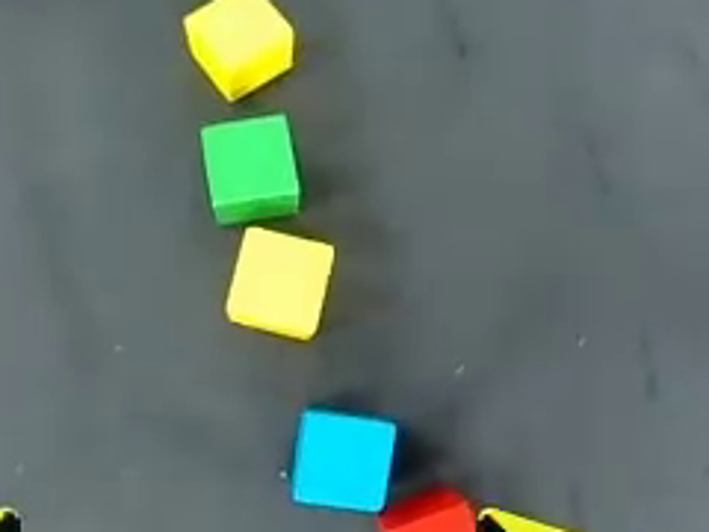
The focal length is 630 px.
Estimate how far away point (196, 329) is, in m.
0.231
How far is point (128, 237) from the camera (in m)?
0.236
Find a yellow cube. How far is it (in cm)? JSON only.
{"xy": [282, 279], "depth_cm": 20.2}
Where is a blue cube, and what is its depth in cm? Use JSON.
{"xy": [347, 453], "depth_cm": 19.7}
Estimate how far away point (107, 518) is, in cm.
22.4
